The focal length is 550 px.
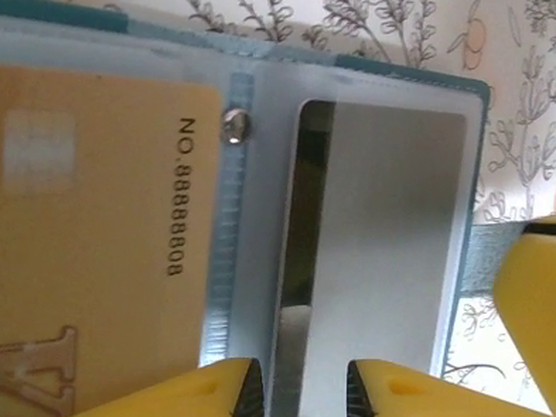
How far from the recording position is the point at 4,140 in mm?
66

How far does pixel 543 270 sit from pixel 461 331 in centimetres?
8.9

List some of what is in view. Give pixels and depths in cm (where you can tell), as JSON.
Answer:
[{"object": "clear sleeve", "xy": [389, 209]}, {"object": "tan-orange card", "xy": [21, 266], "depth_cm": 7.1}]

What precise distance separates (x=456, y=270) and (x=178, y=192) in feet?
0.28

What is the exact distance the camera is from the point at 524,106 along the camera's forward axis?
17.4cm

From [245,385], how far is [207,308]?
1.7cm

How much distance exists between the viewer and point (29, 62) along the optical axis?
66 mm

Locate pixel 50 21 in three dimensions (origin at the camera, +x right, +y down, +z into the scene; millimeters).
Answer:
(-30, -25, 73)

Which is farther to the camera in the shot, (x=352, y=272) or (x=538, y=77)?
(x=538, y=77)

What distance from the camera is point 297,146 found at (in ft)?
0.31

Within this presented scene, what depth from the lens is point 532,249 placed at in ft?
0.33

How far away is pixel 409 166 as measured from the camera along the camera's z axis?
0.12 m

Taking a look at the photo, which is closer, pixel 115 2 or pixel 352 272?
pixel 115 2

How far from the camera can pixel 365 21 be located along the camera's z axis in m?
0.12

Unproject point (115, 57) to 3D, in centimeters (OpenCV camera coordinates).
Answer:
(-2.2, -2.0, 7.4)

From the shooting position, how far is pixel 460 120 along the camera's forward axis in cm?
12.7

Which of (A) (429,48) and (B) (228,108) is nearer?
(B) (228,108)

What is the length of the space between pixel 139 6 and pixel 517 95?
129mm
